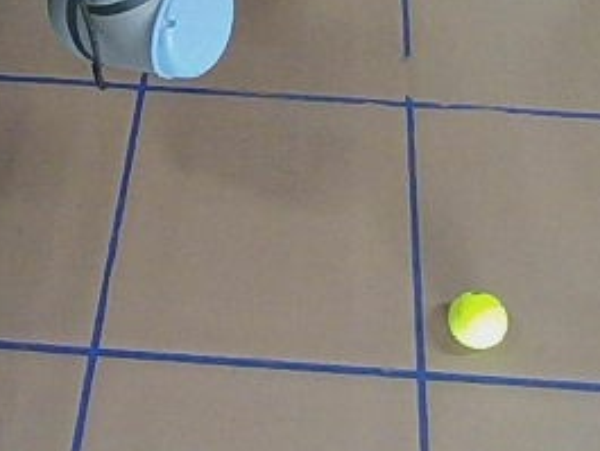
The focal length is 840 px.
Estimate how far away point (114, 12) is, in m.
0.802
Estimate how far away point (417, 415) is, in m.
0.980
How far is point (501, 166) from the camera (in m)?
1.179
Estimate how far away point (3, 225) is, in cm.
112.1
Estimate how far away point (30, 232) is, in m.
1.117
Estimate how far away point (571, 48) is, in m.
1.298
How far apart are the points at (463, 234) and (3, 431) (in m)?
0.624
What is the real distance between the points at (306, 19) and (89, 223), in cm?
47.6
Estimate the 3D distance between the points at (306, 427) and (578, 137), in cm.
57.5
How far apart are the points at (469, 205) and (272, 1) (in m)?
0.459
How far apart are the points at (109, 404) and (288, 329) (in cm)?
23.2
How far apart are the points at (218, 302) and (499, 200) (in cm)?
40.9
